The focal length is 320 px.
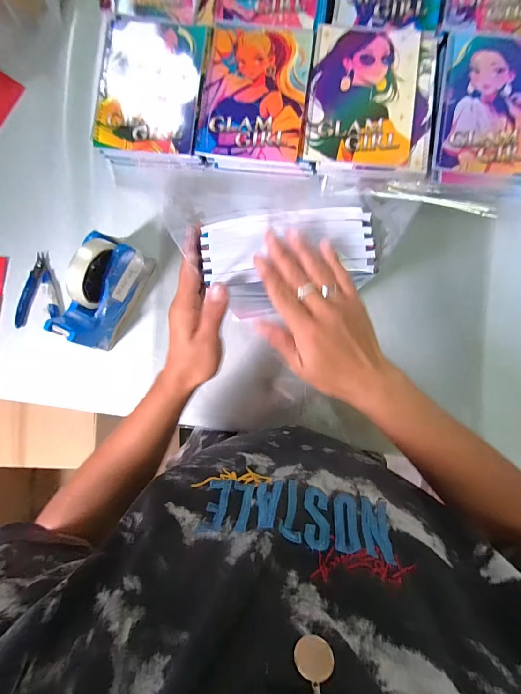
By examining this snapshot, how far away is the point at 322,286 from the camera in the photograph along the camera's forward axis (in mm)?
265

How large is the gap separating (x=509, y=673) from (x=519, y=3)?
0.735m

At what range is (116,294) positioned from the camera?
44.6cm

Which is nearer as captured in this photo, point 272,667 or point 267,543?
point 272,667

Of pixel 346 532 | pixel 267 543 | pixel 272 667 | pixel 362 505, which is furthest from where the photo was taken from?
pixel 362 505

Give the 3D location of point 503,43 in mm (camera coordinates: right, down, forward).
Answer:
(337, -421, 442)

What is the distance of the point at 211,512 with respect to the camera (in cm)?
21.9

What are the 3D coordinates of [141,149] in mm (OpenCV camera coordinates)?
(-175, -290, 468)

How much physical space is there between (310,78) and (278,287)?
38.9 centimetres

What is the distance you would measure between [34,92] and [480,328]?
79.0 centimetres

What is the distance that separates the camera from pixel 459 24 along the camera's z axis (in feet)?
1.470

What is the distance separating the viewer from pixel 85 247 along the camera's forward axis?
39.7 centimetres

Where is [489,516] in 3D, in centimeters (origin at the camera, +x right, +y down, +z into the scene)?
(18.3, 13.5, 25.5)

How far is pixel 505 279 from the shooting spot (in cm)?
45.8

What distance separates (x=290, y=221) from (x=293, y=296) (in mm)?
68

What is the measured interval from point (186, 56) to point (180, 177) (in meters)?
0.164

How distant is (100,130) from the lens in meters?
0.468

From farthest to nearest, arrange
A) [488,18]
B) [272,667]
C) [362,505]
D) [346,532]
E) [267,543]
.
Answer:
[488,18] → [362,505] → [346,532] → [267,543] → [272,667]

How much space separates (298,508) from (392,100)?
53.3 cm

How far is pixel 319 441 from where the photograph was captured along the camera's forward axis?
32.9 centimetres

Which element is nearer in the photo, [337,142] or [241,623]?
[241,623]

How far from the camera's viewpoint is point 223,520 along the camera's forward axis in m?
0.214
